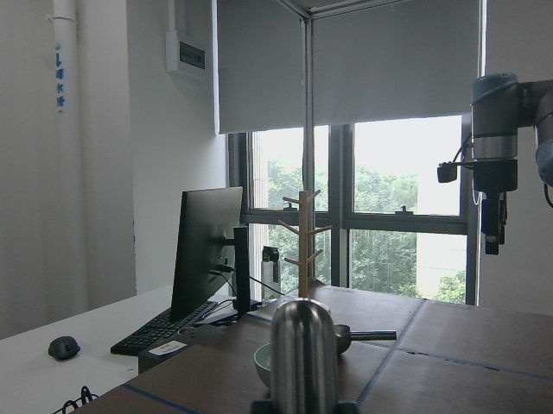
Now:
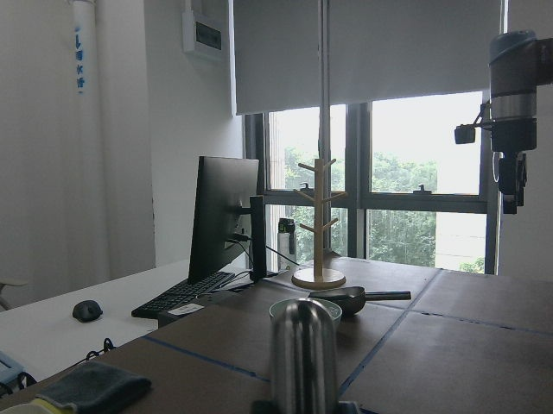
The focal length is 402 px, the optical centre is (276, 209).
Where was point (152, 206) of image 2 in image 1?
[133, 228]
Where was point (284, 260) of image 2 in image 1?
[268, 289]
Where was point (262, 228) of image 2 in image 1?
[246, 260]
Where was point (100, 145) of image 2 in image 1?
[80, 165]
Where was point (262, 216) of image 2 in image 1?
[246, 247]
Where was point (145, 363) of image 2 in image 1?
out of view
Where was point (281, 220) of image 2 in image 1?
[265, 248]
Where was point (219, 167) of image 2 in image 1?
[202, 201]
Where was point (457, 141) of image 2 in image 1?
[440, 180]
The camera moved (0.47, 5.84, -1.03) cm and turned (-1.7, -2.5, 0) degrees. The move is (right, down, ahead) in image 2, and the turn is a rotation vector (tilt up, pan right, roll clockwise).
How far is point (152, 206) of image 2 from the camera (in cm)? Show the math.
Same point in image 1: (133, 228)
Lens distortion: small
Without the rotation = (133, 228) rotated by (1.7, 2.5, 0) degrees = (153, 216)
Parallax in y = 216 − 206 = 10 px
Pixels from centre = 216 − 209 = 7 px
Depth = (focal length × move down − pixels from centre × move ahead) ÷ parallax = (402 × 5.84 − 7 × (-1.03)) ÷ 10 = (2347.68 − (-7.21)) ÷ 10 = 2354.89 ÷ 10 = 235.5 cm
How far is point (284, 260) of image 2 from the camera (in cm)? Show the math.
Same point in image 1: (268, 289)
Lens distortion: small
Without the rotation = (268, 289) rotated by (1.7, 2.5, 0) degrees = (286, 277)
Parallax in y = 277 − 260 = 17 px
Pixels from centre = 277 − 209 = 68 px
Depth = (focal length × move down − pixels from centre × move ahead) ÷ parallax = (402 × 5.84 − 68 × (-1.03)) ÷ 17 = (2347.68 − (-70.04)) ÷ 17 = 2417.72 ÷ 17 = 142.2 cm
